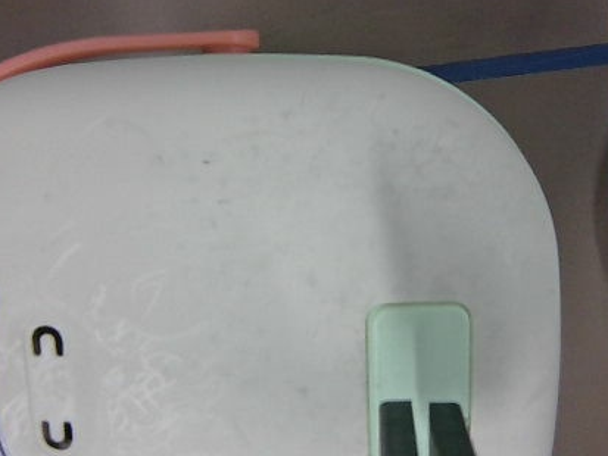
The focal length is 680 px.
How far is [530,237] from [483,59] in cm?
18.0

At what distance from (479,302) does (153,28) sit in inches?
9.61

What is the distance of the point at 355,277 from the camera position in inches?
6.62

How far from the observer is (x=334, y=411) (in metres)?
0.175

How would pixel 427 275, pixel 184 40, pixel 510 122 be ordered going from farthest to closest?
1. pixel 510 122
2. pixel 184 40
3. pixel 427 275

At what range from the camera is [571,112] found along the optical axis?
324mm

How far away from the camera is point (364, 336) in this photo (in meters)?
0.171

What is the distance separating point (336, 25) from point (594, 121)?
13.5 cm

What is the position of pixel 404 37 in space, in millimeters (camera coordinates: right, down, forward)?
(49, -93, 328)

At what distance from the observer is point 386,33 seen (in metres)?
0.329

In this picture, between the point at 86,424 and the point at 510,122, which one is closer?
the point at 86,424

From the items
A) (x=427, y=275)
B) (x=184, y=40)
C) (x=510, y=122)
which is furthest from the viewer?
(x=510, y=122)

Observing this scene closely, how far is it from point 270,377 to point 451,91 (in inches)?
3.40

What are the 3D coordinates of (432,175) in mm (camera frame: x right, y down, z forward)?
(31, -13, 163)

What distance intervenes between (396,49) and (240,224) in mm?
193

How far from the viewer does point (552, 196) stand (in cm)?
33.5

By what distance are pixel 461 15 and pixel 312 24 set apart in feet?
0.238

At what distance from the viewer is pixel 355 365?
17.2 cm

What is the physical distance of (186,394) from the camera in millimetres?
178

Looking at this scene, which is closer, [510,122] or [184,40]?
[184,40]

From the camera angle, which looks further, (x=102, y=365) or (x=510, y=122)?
(x=510, y=122)

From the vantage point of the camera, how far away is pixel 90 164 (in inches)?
6.76

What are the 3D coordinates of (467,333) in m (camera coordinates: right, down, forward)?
(0.040, 0.026, 0.168)
